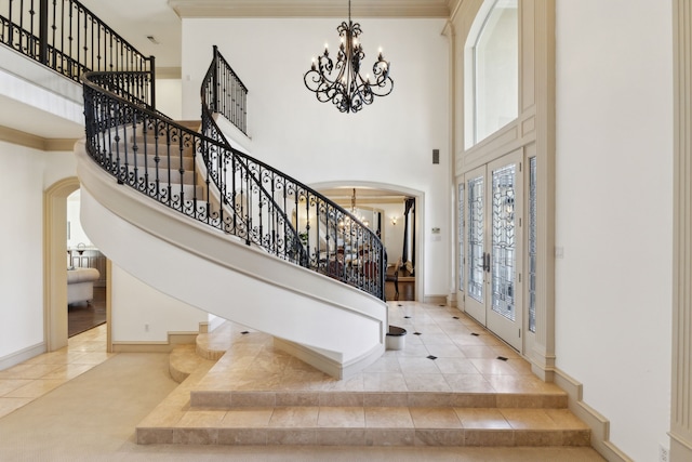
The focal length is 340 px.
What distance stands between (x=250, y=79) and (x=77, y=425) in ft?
20.0

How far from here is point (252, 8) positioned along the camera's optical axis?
22.1 feet

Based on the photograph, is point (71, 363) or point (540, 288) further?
point (71, 363)

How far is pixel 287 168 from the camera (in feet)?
22.3

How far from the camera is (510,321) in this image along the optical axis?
14.5ft

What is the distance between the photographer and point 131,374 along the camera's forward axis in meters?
4.74

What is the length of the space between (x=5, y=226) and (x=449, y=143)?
24.2 ft

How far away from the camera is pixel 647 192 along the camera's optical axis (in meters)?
2.33

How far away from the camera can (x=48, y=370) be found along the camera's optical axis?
4.87 m

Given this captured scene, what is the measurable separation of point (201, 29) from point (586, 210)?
7343mm

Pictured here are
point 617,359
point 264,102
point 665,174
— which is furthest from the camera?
point 264,102

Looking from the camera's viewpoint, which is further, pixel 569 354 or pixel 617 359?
pixel 569 354

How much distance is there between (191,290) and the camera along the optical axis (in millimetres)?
2887

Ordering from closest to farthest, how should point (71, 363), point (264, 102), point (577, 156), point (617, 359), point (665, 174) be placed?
point (665, 174)
point (617, 359)
point (577, 156)
point (71, 363)
point (264, 102)

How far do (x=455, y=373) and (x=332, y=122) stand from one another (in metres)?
5.07

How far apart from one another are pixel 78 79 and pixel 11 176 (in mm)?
1872

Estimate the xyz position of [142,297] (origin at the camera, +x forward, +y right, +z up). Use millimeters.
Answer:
(5586, -3341, -1081)

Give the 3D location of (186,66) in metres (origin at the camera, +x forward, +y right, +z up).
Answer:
(6.80, -3.18, 3.28)

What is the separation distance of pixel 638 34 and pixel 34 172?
24.8ft

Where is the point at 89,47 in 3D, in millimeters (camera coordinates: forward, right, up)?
(7504, -5655, 4048)

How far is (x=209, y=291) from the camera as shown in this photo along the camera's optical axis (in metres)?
2.92

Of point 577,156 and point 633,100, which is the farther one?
point 577,156

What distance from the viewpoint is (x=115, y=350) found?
5.57 meters
